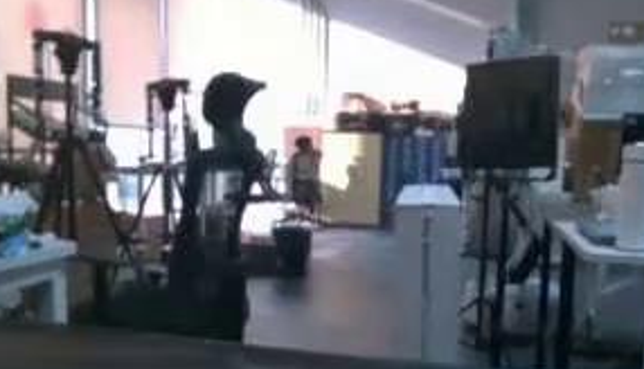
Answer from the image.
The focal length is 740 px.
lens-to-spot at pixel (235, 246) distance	2.29 meters
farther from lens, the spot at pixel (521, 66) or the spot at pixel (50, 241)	The spot at pixel (521, 66)
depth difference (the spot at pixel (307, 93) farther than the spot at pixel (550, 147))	4.91 meters
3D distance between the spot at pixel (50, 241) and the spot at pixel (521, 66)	1.46 meters
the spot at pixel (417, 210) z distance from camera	1.29 meters
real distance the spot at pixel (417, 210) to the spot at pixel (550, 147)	1.00 meters
